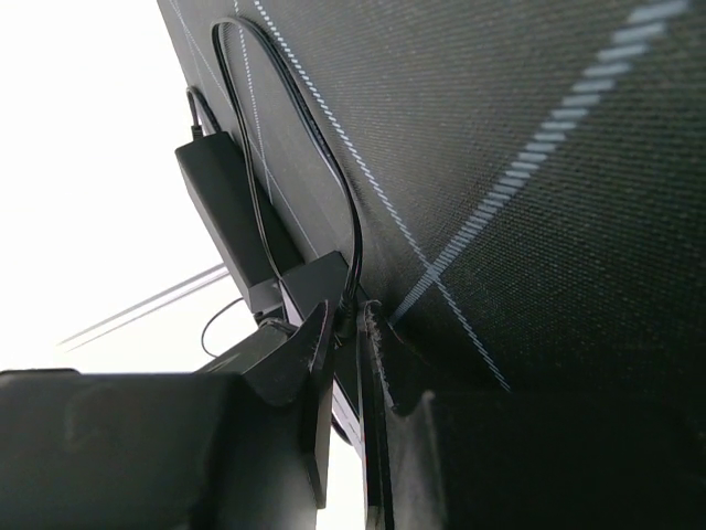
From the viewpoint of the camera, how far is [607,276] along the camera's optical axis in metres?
0.051

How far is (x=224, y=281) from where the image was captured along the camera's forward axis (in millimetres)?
798

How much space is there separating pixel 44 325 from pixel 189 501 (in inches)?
31.08

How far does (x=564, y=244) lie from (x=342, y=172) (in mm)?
75

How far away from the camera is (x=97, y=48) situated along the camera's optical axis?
1.102 feet

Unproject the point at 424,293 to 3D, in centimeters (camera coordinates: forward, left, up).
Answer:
(10.7, -1.7, -0.7)

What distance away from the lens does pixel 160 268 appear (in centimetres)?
70.7

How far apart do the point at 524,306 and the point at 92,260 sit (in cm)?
63.8

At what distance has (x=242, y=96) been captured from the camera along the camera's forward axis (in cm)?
19.6

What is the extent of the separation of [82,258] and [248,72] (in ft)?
1.698

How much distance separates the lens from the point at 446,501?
1.18 inches

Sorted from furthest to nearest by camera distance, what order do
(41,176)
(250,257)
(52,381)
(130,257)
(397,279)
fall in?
(130,257)
(41,176)
(250,257)
(397,279)
(52,381)

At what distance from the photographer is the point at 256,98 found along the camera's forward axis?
0.173m

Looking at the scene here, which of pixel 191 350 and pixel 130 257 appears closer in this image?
pixel 130 257

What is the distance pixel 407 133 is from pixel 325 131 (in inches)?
1.74

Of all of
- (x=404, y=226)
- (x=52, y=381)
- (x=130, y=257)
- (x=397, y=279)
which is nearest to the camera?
(x=52, y=381)

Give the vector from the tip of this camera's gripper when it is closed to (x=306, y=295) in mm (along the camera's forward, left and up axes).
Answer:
(6, 15, 7)

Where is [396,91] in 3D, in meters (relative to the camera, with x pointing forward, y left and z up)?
(0.075, -0.007, 0.030)

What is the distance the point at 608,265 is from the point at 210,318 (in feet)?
2.568

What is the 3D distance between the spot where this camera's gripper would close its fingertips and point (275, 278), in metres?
0.109

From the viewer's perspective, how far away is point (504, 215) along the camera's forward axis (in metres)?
0.064

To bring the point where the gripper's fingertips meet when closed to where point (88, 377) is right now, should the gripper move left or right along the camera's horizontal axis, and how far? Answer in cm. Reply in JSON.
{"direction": "left", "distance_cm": 1.9}

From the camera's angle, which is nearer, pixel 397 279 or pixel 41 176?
pixel 397 279

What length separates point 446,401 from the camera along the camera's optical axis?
0.035 meters

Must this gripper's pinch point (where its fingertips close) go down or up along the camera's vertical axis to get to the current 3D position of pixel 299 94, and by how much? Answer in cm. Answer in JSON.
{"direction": "up", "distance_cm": 6.5}

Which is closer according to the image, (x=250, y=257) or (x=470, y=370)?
(x=470, y=370)

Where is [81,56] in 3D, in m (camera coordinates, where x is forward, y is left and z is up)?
(0.335, 0.215, 0.163)
